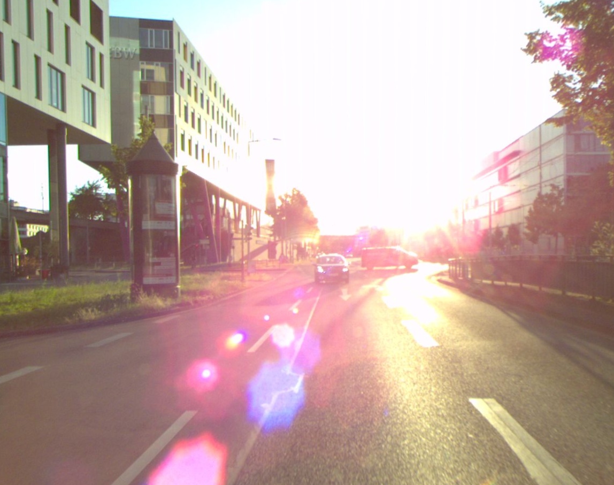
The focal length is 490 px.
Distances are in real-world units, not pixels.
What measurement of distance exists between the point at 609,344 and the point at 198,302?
38.0ft

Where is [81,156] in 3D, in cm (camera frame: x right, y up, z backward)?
(-2435, 928, -5541)

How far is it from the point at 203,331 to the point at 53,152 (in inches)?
1229

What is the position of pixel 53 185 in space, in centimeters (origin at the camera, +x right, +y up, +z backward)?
(-1804, 398, -3649)

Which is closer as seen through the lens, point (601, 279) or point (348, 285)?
point (601, 279)

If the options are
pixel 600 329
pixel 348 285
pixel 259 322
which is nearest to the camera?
pixel 600 329

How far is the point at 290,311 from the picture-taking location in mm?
14315

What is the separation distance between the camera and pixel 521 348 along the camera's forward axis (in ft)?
25.8

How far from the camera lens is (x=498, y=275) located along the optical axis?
53.0 feet

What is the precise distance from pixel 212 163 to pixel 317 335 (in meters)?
63.4

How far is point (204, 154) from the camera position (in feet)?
223

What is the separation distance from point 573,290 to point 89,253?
69.6m

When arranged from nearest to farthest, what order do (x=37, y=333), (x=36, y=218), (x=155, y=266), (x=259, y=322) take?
1. (x=37, y=333)
2. (x=259, y=322)
3. (x=155, y=266)
4. (x=36, y=218)

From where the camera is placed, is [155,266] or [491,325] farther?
[155,266]

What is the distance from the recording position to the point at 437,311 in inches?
510

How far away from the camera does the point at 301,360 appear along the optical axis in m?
7.76

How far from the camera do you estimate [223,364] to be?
25.2ft

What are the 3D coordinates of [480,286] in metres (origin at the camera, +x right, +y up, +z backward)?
(6.59, -1.69, -17.94)

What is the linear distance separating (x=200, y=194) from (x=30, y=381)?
226 feet

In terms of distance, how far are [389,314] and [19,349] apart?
817 centimetres

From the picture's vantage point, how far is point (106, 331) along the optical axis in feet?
37.5

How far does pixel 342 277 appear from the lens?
2459 cm

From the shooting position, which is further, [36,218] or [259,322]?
[36,218]
